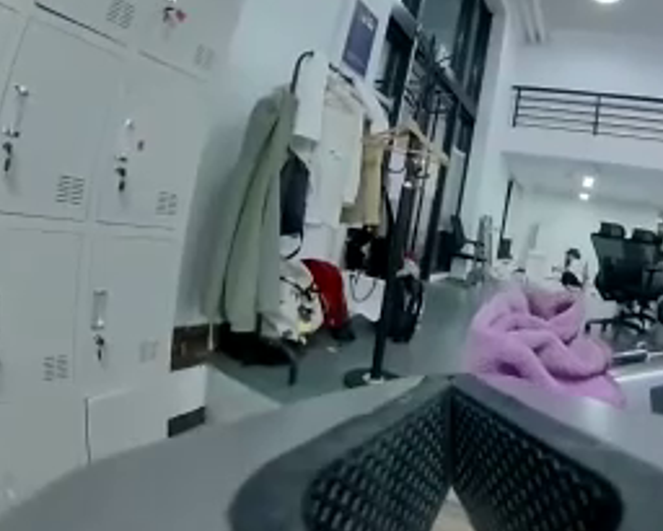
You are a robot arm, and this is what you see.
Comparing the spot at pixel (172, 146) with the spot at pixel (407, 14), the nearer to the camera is the spot at pixel (172, 146).
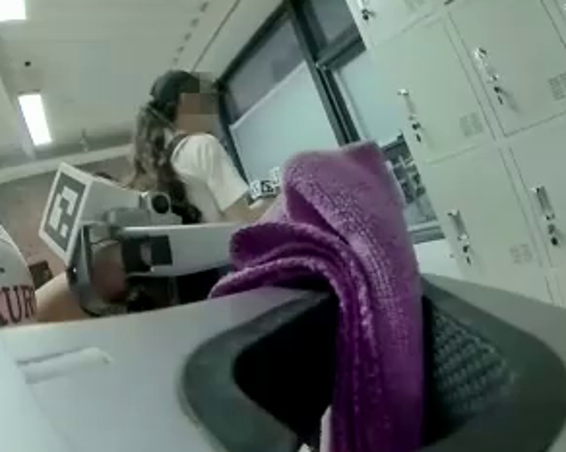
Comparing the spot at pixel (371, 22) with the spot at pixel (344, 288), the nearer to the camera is the spot at pixel (344, 288).
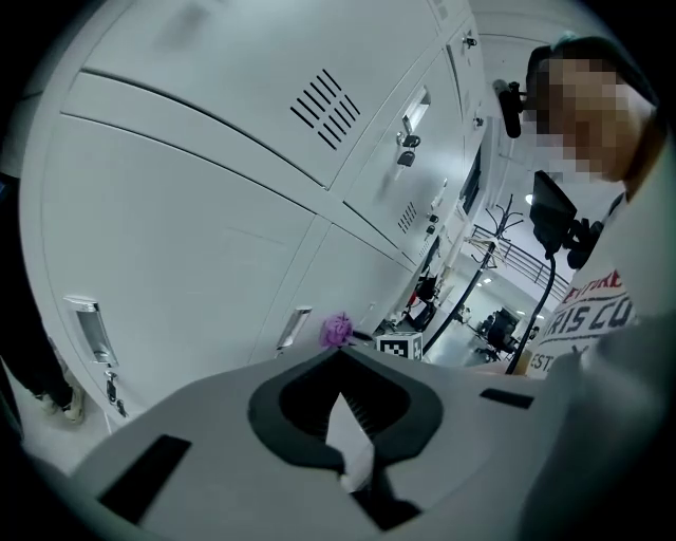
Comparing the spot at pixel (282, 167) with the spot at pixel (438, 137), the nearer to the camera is the spot at pixel (282, 167).
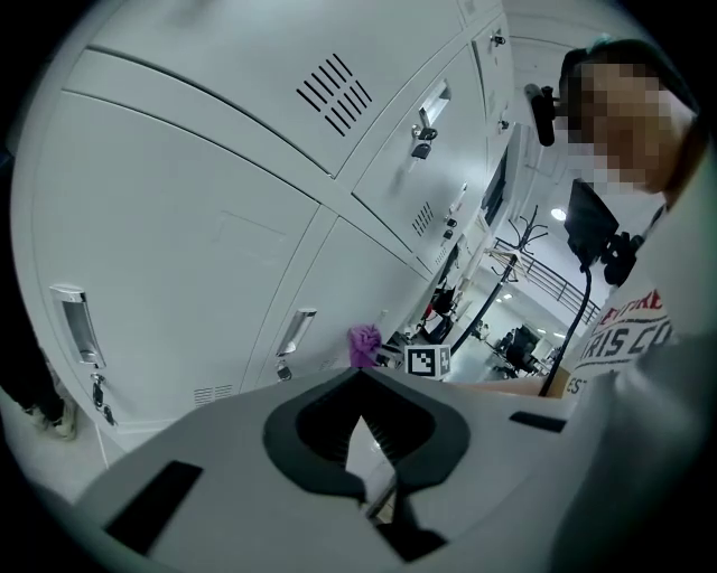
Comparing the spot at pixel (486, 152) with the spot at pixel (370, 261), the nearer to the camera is the spot at pixel (370, 261).
